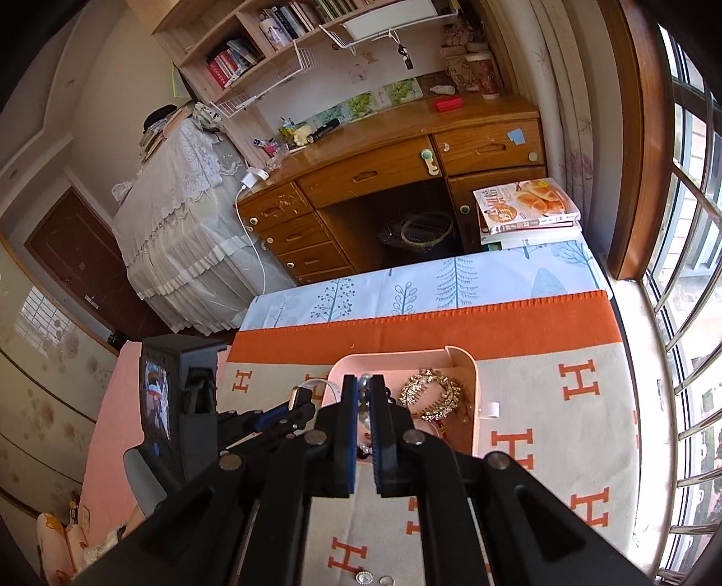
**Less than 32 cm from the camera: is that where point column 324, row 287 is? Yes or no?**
no

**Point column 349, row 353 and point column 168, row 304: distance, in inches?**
about 76.6 in

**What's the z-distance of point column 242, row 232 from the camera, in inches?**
about 46.7 in

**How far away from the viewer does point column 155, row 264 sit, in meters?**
about 1.363 m

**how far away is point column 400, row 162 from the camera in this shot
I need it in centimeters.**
about 76.0 cm

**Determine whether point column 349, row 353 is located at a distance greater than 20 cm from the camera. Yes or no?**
yes

